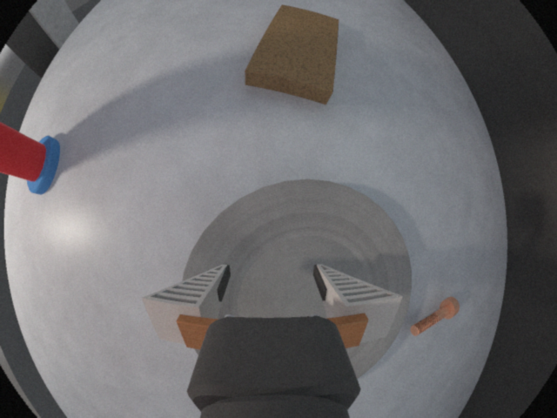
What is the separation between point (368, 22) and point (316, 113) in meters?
0.323

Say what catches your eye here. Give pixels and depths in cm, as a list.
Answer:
- bolt (446,309): 17.3 cm
- plate (297,239): 17.7 cm
- box (297,55): 18.0 cm

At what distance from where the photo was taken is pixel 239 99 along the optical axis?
0.191m

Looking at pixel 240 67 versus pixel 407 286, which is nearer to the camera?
pixel 407 286

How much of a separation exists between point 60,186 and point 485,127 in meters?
0.841

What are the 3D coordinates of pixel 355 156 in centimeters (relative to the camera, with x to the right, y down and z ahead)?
(8.4, -5.7, 19.9)

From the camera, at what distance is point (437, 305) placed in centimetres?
19.4

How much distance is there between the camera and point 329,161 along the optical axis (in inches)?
7.64

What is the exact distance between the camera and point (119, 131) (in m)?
0.170

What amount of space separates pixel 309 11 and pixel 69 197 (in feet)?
1.427

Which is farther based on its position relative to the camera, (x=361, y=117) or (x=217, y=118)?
(x=361, y=117)

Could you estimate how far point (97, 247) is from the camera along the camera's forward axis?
0.500 feet

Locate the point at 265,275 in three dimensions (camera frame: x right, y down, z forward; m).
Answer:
(-0.011, 0.059, 0.170)

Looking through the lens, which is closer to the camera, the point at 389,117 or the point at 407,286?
the point at 407,286

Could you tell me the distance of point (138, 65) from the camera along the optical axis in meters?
0.181

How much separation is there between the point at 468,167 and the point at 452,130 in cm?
7.3

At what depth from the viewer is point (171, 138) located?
0.177 m

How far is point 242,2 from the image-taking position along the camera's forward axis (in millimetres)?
219
